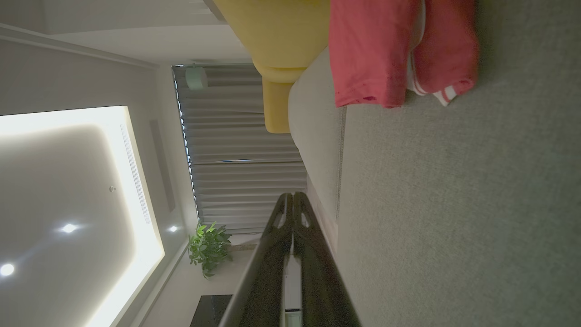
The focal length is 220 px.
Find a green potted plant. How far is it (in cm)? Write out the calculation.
Location: (209, 244)
Edge pixels: (190, 262), (227, 233)
Size in pixels = sqrt((227 - 190)^2 + (262 - 233)^2) = 47 px
True size ≈ 75.0 cm
Distance from the camera = focal length * true size / size in pixels = 220 * 75.0 / 47 = 351.1 cm
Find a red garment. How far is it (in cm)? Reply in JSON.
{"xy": [382, 64], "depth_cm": 14.2}
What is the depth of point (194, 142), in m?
3.803
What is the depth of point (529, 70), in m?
0.101
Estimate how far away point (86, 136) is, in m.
2.282
